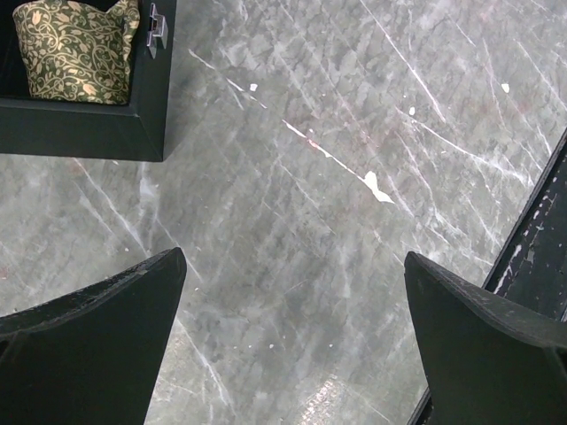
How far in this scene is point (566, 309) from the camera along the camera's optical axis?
12.07 inches

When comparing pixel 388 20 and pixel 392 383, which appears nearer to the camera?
pixel 392 383

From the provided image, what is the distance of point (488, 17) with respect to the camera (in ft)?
1.232

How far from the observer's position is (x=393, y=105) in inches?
13.32

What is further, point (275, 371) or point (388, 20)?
point (388, 20)

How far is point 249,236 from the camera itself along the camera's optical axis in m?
0.297

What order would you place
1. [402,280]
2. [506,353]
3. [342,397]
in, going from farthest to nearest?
[402,280] > [342,397] > [506,353]

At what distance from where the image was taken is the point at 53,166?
0.292 m

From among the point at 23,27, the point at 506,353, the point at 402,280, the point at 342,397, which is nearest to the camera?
the point at 506,353

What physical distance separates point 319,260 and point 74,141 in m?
0.192

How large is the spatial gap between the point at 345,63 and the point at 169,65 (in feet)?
0.494

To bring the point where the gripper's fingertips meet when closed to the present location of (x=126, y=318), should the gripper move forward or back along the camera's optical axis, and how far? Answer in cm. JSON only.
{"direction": "back", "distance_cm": 4.4}

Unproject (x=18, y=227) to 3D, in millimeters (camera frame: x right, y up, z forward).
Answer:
(-186, -11, 280)

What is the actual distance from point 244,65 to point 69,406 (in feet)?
0.982

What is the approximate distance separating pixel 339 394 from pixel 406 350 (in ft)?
0.202

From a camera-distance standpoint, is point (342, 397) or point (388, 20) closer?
point (342, 397)

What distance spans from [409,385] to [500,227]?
158 mm

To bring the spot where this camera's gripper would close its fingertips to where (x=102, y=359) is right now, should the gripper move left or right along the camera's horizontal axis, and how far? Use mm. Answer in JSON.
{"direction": "left", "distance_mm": 47}

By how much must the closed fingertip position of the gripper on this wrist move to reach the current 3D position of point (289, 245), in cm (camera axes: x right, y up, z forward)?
(0.1, -0.7, 14.9)

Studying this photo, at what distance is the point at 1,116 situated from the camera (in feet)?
0.764

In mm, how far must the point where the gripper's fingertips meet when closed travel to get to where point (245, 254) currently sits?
148

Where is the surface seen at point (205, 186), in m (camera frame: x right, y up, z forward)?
(-0.060, 0.020, 0.302)

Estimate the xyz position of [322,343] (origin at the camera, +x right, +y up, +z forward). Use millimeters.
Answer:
(30, -99, 284)

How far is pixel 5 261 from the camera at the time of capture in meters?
0.274

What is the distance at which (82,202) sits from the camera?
0.289 meters

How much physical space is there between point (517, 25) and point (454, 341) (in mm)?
414

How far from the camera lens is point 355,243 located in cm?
30.5
